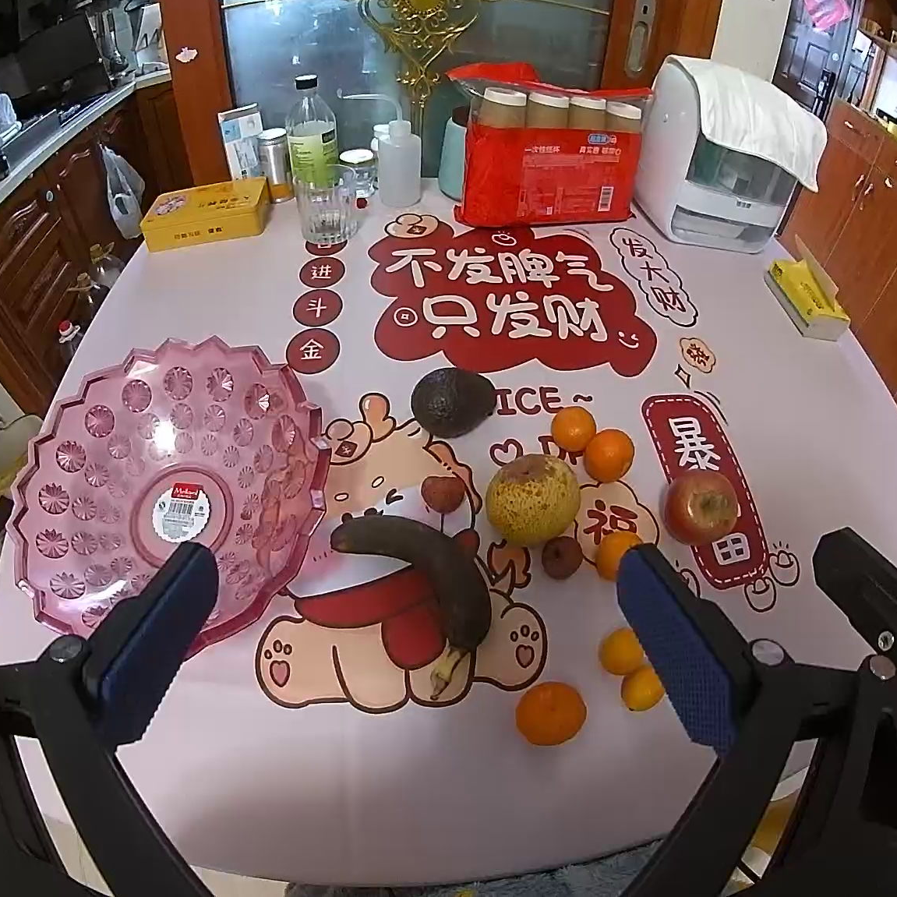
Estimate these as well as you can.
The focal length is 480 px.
Using screen coordinates where y increases downward, is the dy needed to move a cursor from the avocado to the dark banana positive or negative? -> Positive.
If the camera turned toward the yellow box at (804, 290) and badly overshot, from which edge of the view would the yellow box at (804, 290) leave, right or left? -> Left.
Suppose the red apple is to be moved into the red cup pack's column of the photo. Is the needed shift toward the right? -> No.
To grab the red cup pack from the side while staying clear of the red apple, approach from its left or right side, camera's view? -> Left.
If the gripper traveled in a straight line from the camera to each object, which trip would be shorter, the dark banana or the red cup pack? -> The dark banana.
